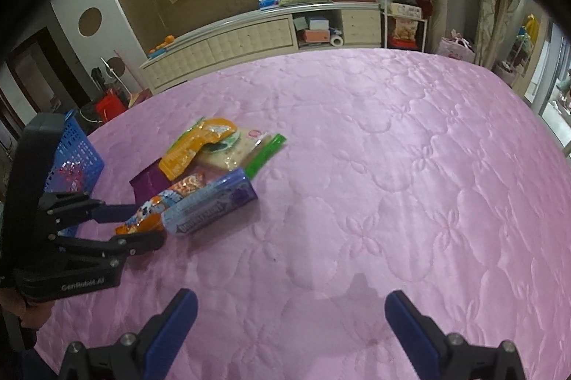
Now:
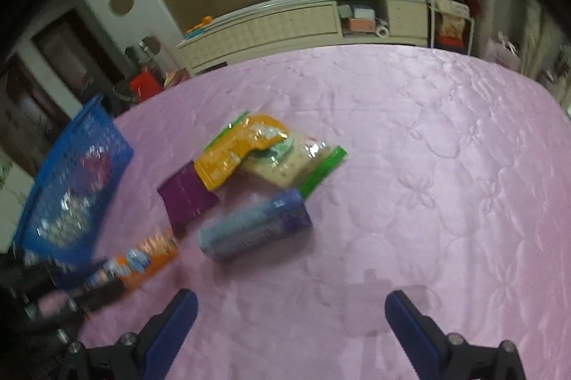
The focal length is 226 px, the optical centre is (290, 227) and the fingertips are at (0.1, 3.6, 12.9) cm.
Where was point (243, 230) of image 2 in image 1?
[199, 204]
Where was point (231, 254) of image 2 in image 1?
[190, 227]
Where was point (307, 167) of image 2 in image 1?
[252, 153]
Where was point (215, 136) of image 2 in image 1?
[176, 139]
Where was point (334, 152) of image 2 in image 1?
[274, 138]
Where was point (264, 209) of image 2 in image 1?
[216, 185]
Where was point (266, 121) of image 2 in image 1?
[218, 122]
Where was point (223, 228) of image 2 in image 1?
[182, 206]
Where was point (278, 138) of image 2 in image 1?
[228, 132]
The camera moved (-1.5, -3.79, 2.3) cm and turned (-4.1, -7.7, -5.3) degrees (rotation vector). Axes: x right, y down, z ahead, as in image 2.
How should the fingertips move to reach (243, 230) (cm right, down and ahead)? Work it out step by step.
Same point in image 1: (199, 204)
Lens distortion: small
Corrected for the turn = (199, 204) rotated by (4.1, 7.7, 5.3) degrees = (235, 182)
Shift in y = 182 - 230 = -48 px
Pixels from centre = 182 - 227 = -45 px
Depth = (focal length · move down - pixels from centre · move ahead) / shift = (226 · (-3.79) - (-45) · 2.3) / (-48) = (-856.54 - (-103.5)) / (-48) = -753.04 / (-48) = 15.7 cm
Right of the camera = (x - centre x) · depth / focal length = (243 - 290) · 15.7 / 226 = -3.3 cm
Down from the camera = (y - centre y) · depth / focal length = (230 - 227) · 15.7 / 226 = 0.2 cm
From the fingertips = (right, down, depth) - fingertips = (-3.3, 0.2, 15.7) - (0.1, 3.6, 12.9) = (-3.4, -3.4, 2.8) cm
Between the fingers? no
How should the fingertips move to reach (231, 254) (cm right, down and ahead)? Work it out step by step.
Same point in image 1: (190, 227)
Lens distortion: small
Corrected for the turn = (190, 227) rotated by (4.1, 7.7, 5.3) degrees = (225, 204)
Shift in y = 204 - 254 = -50 px
Pixels from centre = 204 - 227 = -23 px
Depth = (focal length · move down - pixels from centre · move ahead) / shift = (226 · (-3.79) - (-23) · 2.3) / (-50) = (-856.54 - (-52.9)) / (-50) = -803.64 / (-50) = 16.1 cm
Right of the camera ≈ -4.4 cm
Down from the camera ≈ 2.0 cm
From the fingertips = (right, down, depth) - fingertips = (-4.4, 2.0, 16.1) - (0.1, 3.6, 12.9) = (-4.5, -1.6, 3.2) cm
Between the fingers? no
